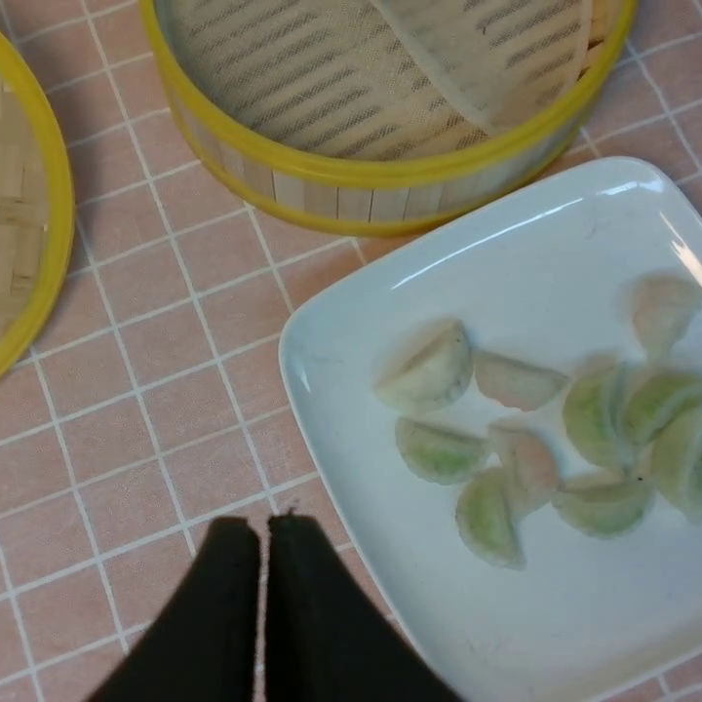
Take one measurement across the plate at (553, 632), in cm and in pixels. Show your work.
True span ≈ 24.0 cm
Opposite edges: (459, 219), (693, 654)
Span in the image = √((693 - 459)² + (654 - 219)²) = 494 px
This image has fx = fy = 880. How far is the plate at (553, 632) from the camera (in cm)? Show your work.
Distance = focal length × true span / span in the image = 880 × 24.0 / 494 = 42.8 cm
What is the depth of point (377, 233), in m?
0.49
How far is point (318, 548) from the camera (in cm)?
10.5
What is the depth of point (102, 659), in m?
0.44
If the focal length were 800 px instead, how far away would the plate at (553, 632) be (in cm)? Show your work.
Distance = focal length × true span / span in the image = 800 × 24.0 / 494 = 38.9 cm
